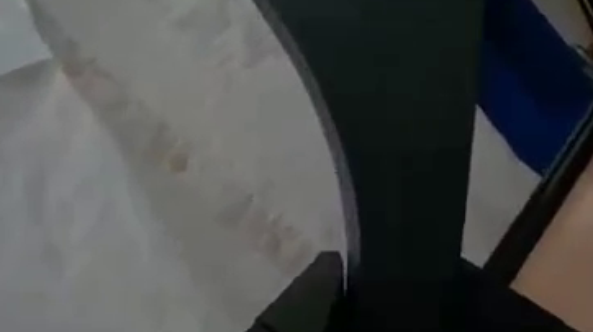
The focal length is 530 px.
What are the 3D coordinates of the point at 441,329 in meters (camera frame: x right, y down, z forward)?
(0.025, 0.028, 0.089)

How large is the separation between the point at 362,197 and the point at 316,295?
0.017 meters

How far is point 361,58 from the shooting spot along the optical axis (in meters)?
0.082

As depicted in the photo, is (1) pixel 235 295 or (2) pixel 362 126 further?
(1) pixel 235 295

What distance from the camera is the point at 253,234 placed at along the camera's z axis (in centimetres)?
44.4

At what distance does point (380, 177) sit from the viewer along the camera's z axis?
8.5 cm

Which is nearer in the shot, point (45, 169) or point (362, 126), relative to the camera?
point (362, 126)

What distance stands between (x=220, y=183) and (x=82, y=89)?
0.122 meters

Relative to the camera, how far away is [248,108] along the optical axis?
0.442m

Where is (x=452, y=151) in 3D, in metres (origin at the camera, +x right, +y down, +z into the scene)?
(0.025, -0.002, 0.082)

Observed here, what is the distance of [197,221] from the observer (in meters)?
0.425

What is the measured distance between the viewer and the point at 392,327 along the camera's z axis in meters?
0.089

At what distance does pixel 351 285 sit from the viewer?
0.090 metres

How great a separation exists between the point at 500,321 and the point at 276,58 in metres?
0.394

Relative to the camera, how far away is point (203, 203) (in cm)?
42.9

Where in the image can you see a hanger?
(374,79)

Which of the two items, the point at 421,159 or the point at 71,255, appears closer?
the point at 421,159
